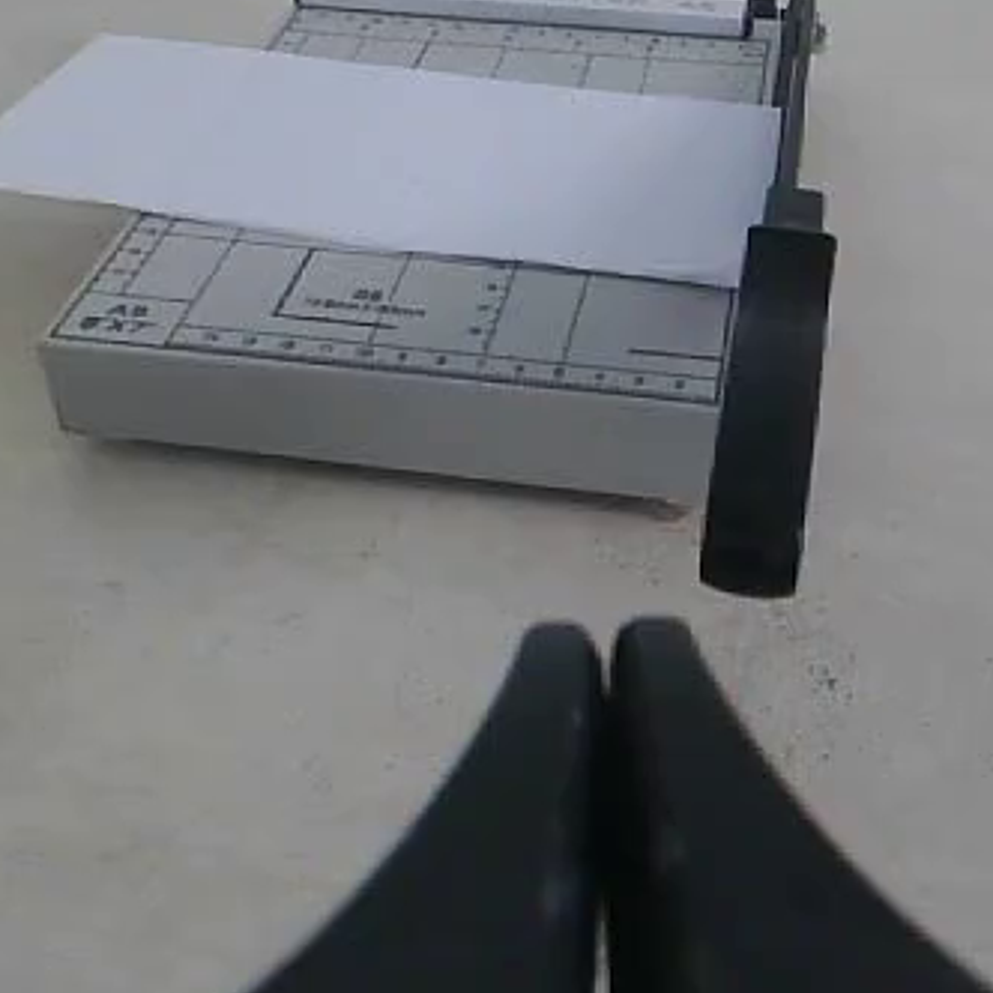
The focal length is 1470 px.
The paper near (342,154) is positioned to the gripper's left.
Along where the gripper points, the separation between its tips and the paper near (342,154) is 34 cm.
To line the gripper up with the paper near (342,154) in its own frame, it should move 8 cm to the left and 3 cm down.
